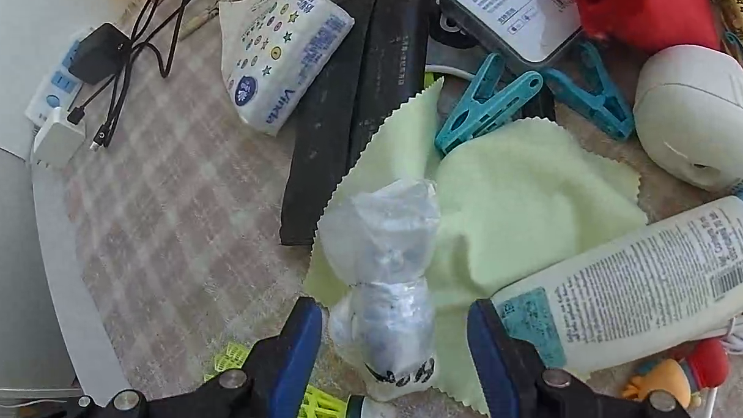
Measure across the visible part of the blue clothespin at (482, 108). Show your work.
Physical size ≈ 2.3 cm
Endpoints: (463, 96), (506, 123)
Size in the image = √((506 − 463)² + (123 − 96)²) = 51 px
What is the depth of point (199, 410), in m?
0.06
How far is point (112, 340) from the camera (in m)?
0.21
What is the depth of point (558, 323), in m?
0.12
